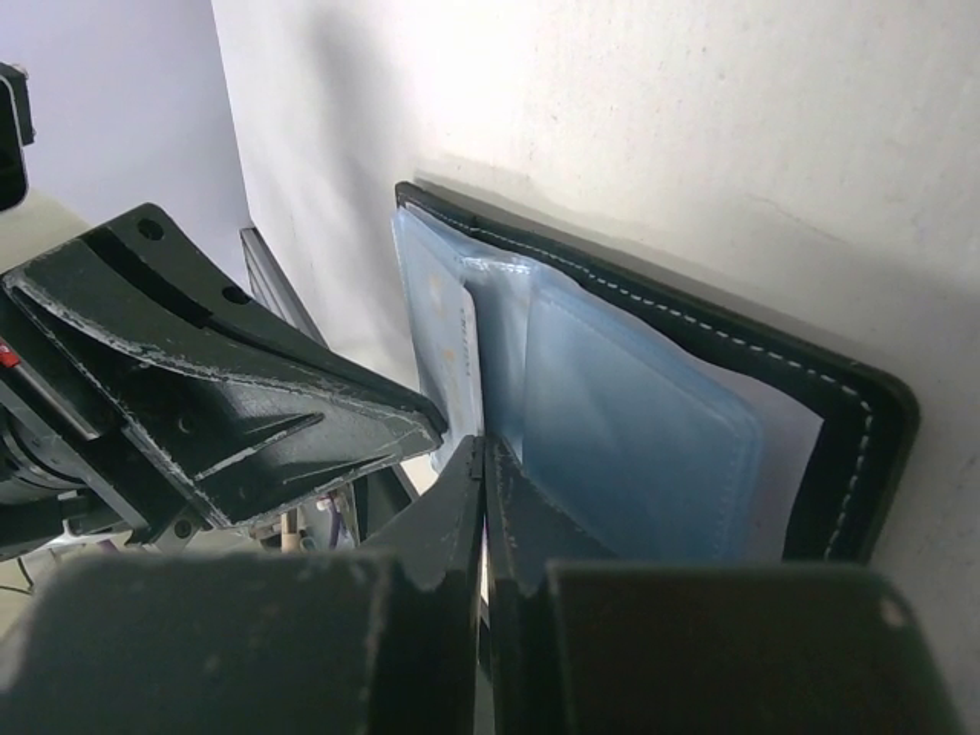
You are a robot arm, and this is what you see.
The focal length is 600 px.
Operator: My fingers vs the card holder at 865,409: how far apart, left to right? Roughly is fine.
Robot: 5 centimeters to the right
